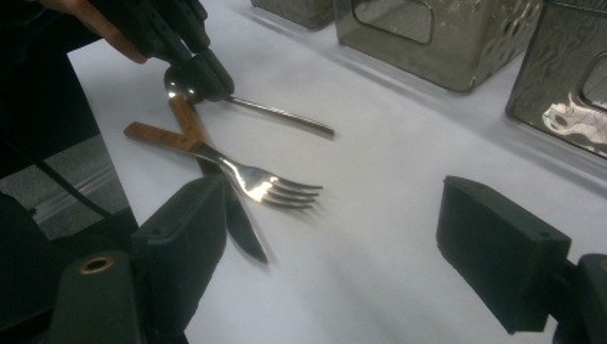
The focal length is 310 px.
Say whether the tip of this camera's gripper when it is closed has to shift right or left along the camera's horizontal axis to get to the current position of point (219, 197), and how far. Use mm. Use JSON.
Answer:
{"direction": "left", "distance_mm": 33}

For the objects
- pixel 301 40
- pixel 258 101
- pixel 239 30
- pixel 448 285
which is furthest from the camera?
pixel 239 30

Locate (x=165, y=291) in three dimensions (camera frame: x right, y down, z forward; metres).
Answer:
(-0.028, 0.024, 0.063)

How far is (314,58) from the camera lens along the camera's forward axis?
31.4cm

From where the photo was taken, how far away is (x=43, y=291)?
0.21 metres

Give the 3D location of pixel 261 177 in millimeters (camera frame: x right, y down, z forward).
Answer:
(-29, 3, 219)

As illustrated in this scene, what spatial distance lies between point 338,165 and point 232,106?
0.12 meters

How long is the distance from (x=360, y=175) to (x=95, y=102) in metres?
0.30

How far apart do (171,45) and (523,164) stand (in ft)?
0.84

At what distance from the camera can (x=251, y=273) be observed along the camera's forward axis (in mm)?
175

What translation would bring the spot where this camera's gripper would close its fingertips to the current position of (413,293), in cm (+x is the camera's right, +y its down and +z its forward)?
(4.5, 5.3, 4.0)

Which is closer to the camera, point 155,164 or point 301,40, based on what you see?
point 155,164

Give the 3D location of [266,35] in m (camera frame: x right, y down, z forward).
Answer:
(-0.042, -0.162, 0.367)

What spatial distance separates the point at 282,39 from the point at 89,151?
1.39 meters

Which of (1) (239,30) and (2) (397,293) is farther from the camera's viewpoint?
(1) (239,30)

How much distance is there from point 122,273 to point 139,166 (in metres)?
0.22

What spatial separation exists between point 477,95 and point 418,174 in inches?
3.58

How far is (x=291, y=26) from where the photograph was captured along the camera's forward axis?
369 millimetres

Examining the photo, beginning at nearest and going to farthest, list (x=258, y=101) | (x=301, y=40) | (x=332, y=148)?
(x=332, y=148) → (x=258, y=101) → (x=301, y=40)

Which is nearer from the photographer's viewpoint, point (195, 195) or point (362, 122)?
point (195, 195)

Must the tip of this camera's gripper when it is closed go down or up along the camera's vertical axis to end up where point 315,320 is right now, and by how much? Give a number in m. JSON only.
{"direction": "down", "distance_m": 0.066}

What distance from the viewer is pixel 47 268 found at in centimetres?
22.7

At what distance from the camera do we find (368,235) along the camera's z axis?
17.7cm

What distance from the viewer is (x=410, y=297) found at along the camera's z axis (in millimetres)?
151

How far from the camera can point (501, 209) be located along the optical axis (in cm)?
7.5

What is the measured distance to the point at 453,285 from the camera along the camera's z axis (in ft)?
0.49

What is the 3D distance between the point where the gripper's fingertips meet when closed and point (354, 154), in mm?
112
